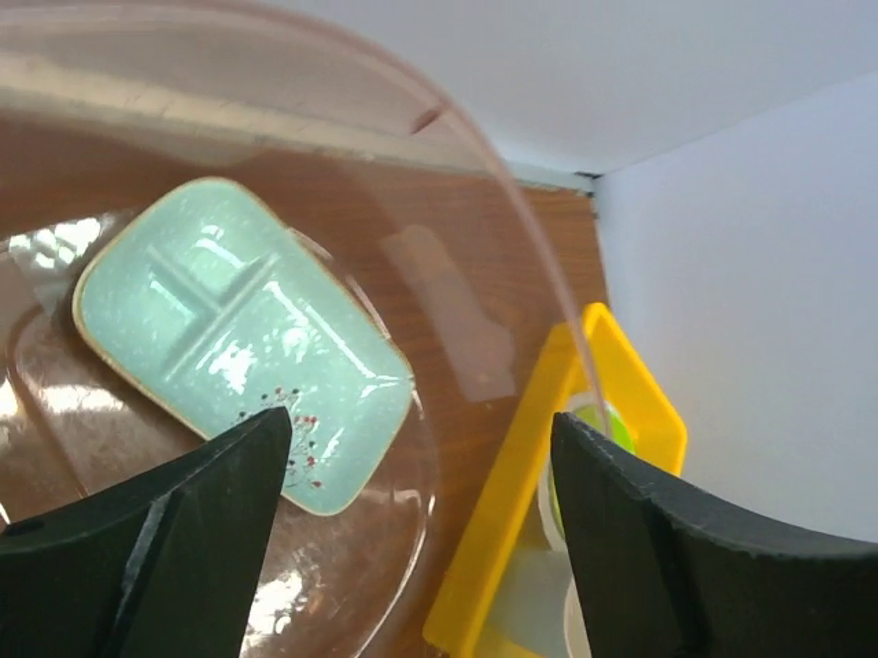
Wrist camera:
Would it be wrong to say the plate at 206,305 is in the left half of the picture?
no
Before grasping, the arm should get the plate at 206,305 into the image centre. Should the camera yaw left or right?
left
